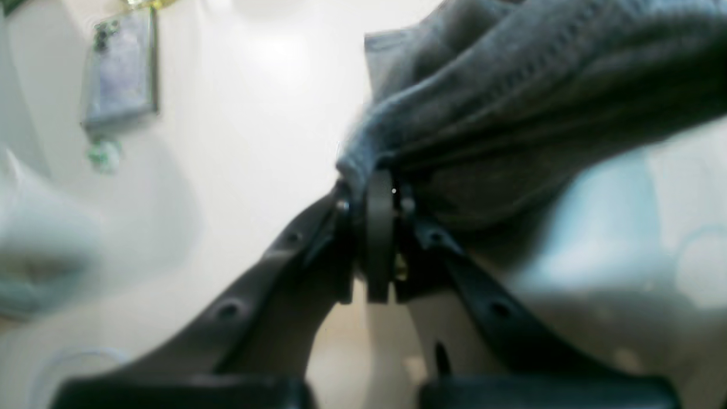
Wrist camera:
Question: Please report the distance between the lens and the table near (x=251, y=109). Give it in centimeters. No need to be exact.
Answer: 32 cm

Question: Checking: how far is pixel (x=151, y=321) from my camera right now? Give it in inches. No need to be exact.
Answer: 11 in

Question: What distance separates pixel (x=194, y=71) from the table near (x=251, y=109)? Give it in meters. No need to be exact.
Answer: 0.09 m

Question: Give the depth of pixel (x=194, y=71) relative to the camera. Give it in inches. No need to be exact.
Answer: 14 in

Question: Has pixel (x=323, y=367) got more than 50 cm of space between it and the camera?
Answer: no

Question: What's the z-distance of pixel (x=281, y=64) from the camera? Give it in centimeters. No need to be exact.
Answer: 33 cm

